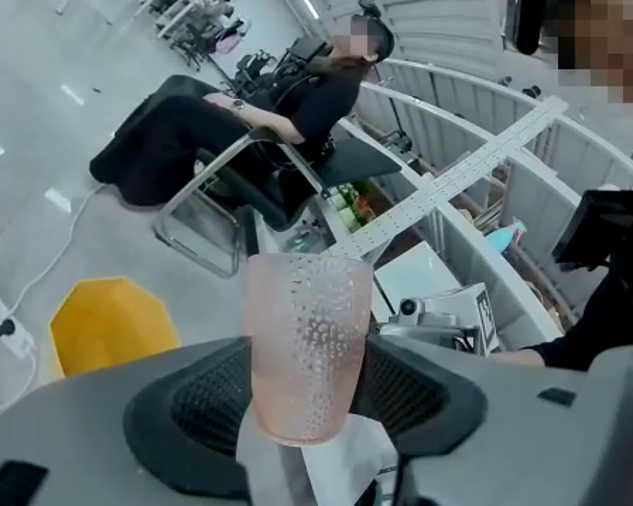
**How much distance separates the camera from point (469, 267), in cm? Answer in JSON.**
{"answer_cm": 85.7}

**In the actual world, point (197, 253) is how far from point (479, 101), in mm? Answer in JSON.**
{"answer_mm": 2102}

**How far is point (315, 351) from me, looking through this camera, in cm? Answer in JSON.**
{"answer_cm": 9.0}

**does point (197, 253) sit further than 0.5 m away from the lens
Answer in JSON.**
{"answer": true}

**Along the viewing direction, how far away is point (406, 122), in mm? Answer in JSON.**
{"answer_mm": 1511}

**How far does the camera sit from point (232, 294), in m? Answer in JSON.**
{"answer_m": 1.014}

